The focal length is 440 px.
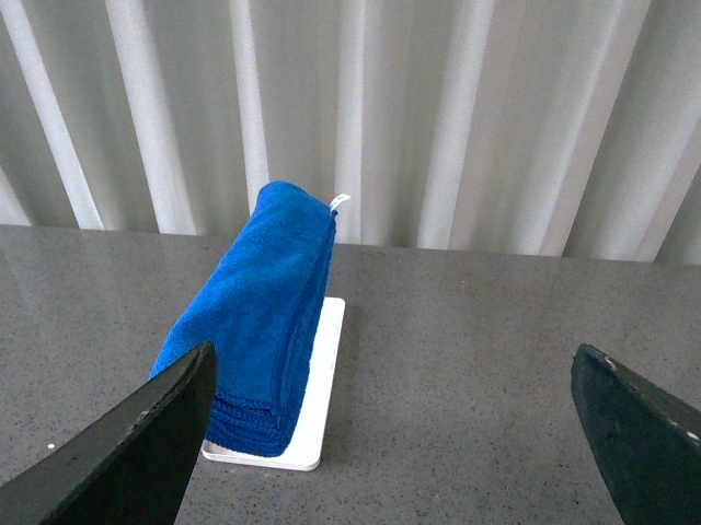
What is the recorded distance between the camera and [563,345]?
536 mm

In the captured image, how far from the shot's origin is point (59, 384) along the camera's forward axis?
17.74 inches

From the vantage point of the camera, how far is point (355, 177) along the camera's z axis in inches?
25.82

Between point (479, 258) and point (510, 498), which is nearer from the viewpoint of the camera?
point (510, 498)

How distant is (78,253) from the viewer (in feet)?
2.23

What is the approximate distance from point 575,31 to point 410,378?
19.24 inches

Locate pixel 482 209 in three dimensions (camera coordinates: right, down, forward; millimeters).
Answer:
(213, -96, 704)

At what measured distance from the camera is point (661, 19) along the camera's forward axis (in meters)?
0.56

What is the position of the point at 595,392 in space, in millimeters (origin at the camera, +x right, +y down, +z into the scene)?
(52, 26, 91)

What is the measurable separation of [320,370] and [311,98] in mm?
387

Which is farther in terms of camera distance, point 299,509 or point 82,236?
point 82,236

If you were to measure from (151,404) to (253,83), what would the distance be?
0.58 m

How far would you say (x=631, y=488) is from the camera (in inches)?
3.23

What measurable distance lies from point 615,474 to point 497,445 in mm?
355

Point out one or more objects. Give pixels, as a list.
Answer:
- towel [257,317]

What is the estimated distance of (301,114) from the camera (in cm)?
63.8

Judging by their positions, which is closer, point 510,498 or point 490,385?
point 510,498

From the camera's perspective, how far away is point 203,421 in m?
0.09
